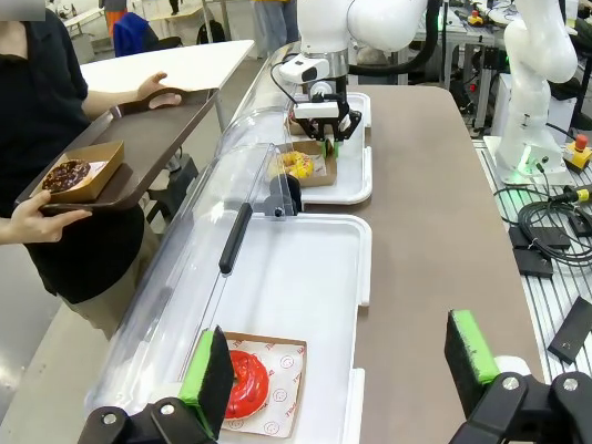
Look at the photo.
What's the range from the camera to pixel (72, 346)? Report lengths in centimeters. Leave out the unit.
154.7
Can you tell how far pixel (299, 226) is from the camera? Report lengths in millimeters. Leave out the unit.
674
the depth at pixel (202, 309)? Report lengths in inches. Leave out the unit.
13.9
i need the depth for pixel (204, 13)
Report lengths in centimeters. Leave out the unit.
335.4
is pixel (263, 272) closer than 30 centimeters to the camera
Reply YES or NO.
NO
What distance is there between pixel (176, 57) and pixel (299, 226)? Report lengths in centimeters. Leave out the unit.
120.9
